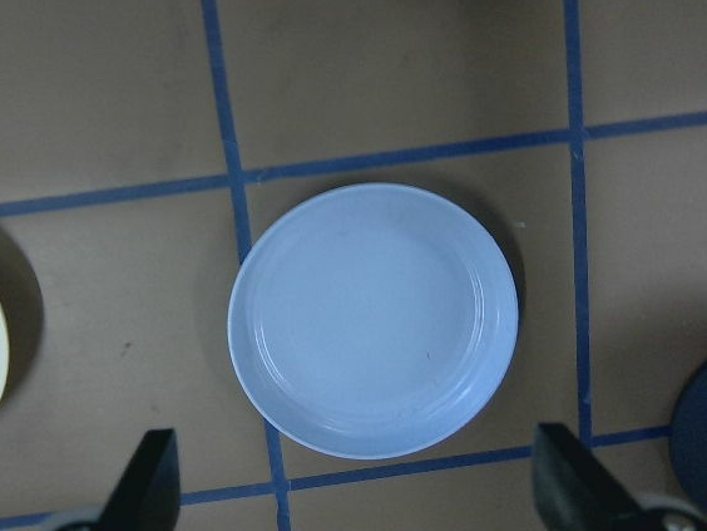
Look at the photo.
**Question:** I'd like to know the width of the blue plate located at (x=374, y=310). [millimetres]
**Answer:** Roughly 203 millimetres.

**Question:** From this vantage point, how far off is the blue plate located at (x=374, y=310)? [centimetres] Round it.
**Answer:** Roughly 42 centimetres.

